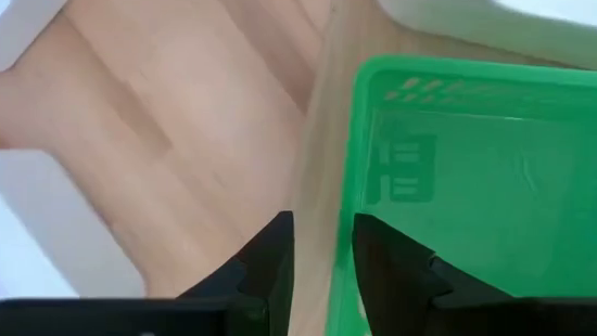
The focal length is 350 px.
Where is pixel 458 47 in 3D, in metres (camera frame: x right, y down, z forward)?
(0.070, -0.053, 0.154)

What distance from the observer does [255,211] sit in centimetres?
32.4

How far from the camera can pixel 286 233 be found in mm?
88

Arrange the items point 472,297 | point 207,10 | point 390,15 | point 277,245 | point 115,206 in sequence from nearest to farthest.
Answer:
point 472,297
point 277,245
point 390,15
point 207,10
point 115,206

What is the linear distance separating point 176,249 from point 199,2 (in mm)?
224

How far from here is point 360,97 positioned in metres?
0.106

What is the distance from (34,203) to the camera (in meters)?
0.270

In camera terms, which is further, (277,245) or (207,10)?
(207,10)

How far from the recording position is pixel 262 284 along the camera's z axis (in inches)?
2.46

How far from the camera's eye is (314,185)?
16.5 centimetres

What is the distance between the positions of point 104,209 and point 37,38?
0.164 m

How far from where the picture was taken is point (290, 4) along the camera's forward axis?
291 mm

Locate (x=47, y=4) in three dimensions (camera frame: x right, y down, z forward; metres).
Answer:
(-0.204, -0.133, 0.278)

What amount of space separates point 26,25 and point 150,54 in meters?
0.095

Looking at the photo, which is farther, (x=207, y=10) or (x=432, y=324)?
(x=207, y=10)

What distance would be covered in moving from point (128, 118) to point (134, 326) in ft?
1.039

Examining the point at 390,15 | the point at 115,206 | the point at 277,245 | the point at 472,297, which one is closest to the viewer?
the point at 472,297

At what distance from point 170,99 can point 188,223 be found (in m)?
0.116

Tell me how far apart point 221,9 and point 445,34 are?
0.681 feet

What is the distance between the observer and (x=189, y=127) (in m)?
0.313

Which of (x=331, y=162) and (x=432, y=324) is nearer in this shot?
(x=432, y=324)

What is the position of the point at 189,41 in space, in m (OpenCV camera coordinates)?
(-0.094, -0.109, 0.300)

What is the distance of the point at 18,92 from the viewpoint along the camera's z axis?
314mm
